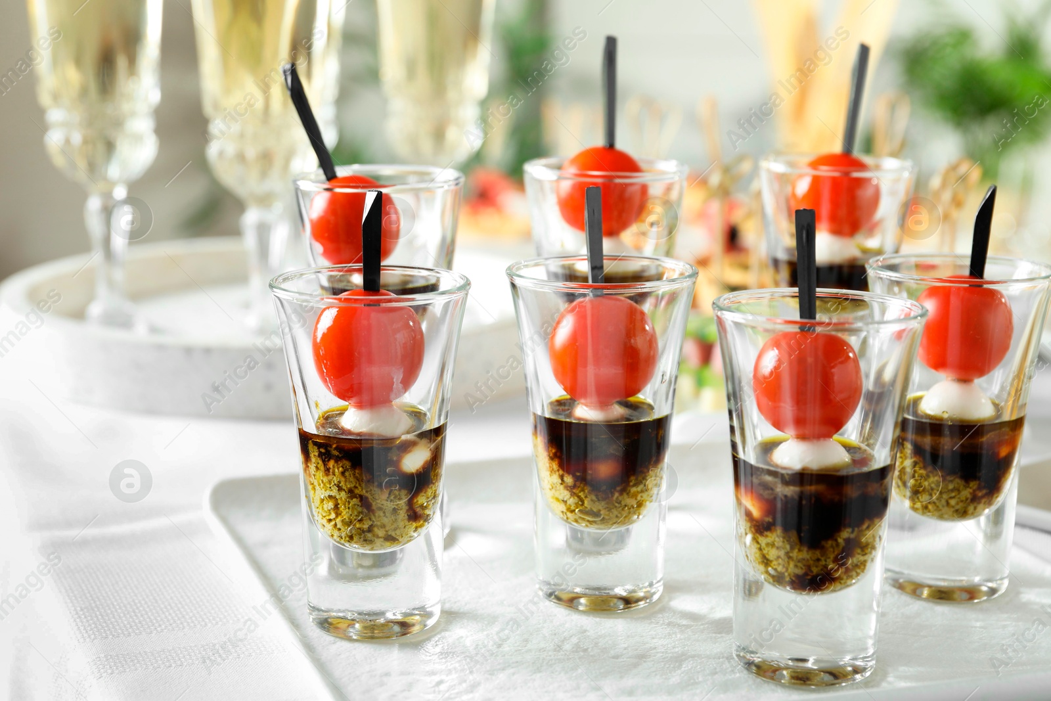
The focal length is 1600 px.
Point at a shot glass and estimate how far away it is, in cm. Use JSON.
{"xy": [810, 475], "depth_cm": 38.5}
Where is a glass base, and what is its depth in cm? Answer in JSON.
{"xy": [805, 669], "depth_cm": 39.4}
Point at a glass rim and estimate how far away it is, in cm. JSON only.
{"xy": [819, 322], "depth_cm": 37.2}
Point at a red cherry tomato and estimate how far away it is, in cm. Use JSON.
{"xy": [368, 350], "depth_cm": 39.7}
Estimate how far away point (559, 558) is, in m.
0.439
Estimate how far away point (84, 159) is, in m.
0.649
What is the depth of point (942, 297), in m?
0.427
